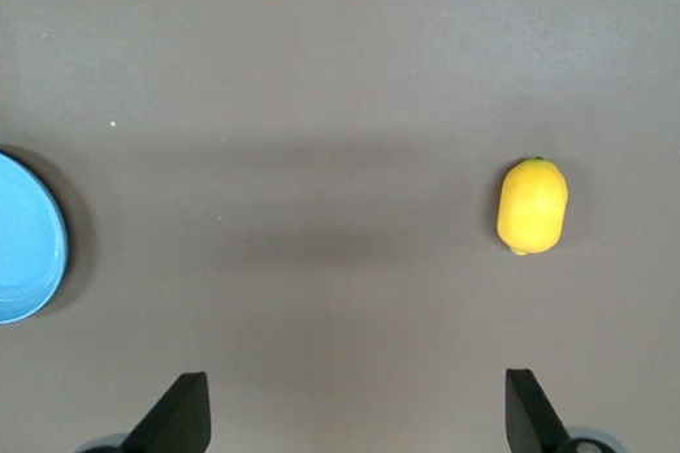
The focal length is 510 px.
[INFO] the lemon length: 9 cm
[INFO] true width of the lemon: 6 cm
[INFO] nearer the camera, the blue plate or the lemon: the lemon
